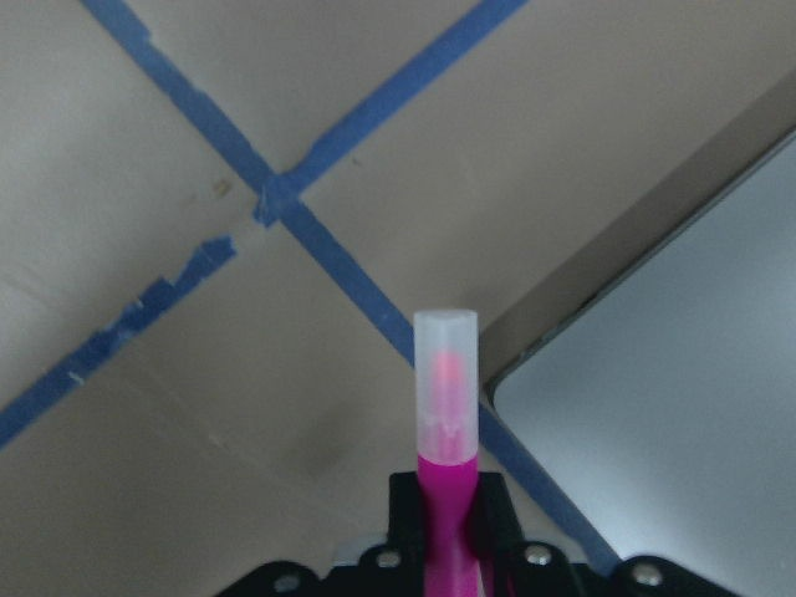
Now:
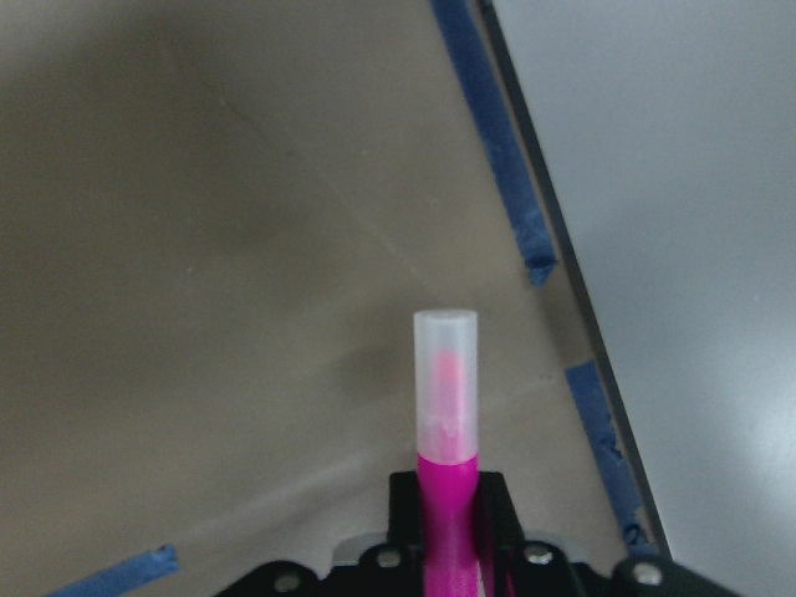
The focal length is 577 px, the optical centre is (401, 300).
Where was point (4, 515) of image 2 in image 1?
out of view
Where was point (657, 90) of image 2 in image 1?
[669, 453]
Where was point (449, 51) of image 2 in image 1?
[515, 476]
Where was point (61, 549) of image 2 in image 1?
out of view
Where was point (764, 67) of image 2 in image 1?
[743, 407]
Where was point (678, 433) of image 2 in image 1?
out of view
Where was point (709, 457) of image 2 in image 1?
out of view
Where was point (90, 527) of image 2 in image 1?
out of view
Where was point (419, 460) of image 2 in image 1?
moved
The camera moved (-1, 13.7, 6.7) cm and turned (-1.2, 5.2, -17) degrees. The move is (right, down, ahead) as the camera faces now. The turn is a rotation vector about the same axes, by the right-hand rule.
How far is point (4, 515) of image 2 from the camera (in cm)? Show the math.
Match in image 1: out of view, so can't triangulate
Depth by eye ≈ 16.7 cm
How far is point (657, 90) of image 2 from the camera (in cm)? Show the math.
Match in image 1: (669, 453)
Lens distortion: small
Without the rotation = (669, 453) rotated by (1.2, -5.2, 17) degrees = (555, 497)
Shift in y = 497 - 90 = 407 px
Pixels from centre = 497 - 300 = 197 px
Depth = (focal length · move down - pixels from centre · move ahead) / shift = (577 · 13.7 - 197 · 6.7) / 407 = (7904.9 - 1319.9) / 407 = 6585 / 407 = 16.2 cm
